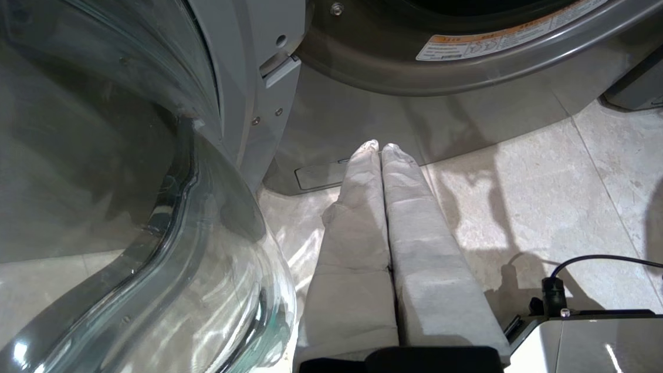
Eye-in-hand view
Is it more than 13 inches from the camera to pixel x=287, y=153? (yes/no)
Yes.
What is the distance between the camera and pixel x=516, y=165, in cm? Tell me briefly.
Relative to the camera, pixel x=516, y=165 sits at a depth of 75.4 centimetres.
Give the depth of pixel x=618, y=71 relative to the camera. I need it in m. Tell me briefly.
Along the camera's viewing axis, pixel x=618, y=71 is 0.601 metres out.
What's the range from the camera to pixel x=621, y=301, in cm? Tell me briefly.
Looking through the camera, pixel x=621, y=301 is about 67.2 centimetres away.
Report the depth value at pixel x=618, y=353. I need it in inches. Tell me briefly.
The z-distance from the camera to pixel x=618, y=353 is 16.4 inches.
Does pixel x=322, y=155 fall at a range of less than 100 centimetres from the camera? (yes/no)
Yes.
